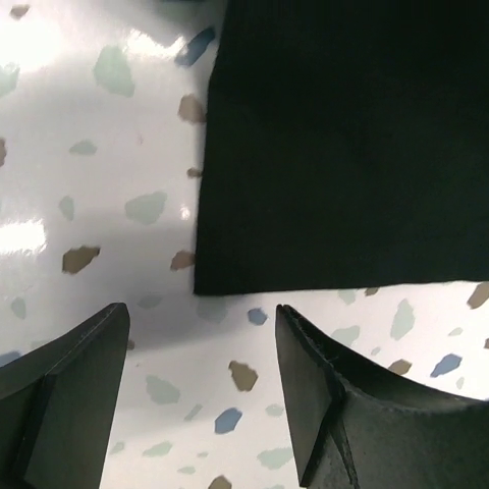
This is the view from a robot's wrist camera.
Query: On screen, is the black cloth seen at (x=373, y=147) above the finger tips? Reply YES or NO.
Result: YES
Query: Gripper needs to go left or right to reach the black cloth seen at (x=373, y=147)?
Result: Right
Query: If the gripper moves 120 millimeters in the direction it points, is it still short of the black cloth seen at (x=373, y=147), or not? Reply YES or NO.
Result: NO
